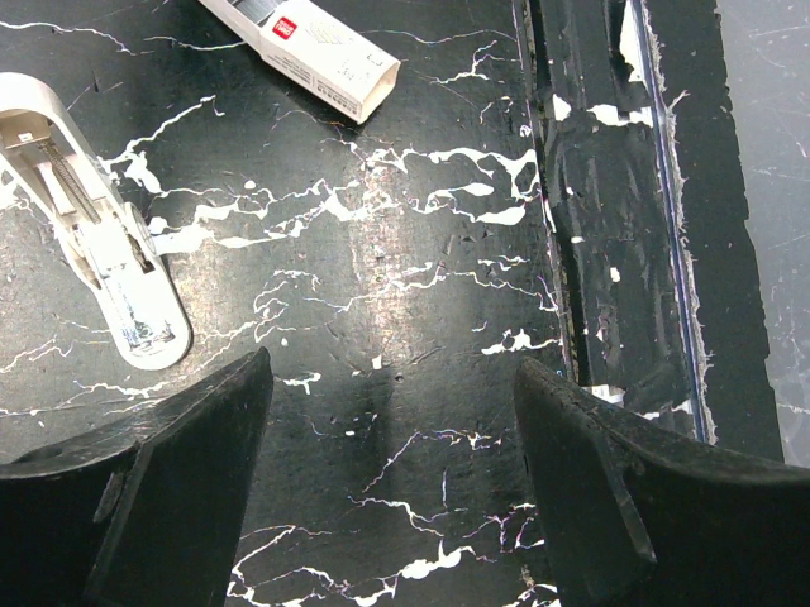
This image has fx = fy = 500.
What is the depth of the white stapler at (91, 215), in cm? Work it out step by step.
Physical size ~ 2.7 cm
Edges: (55, 238), (120, 197)
Apparent size = sqrt((120 - 55)**2 + (238 - 197)**2) = 77 px
Distance = focal length * physical size / apparent size = 500 * 2.7 / 77 = 17.5 cm
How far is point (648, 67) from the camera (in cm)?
28.1
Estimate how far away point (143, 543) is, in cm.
7.7
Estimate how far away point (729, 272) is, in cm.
28.2
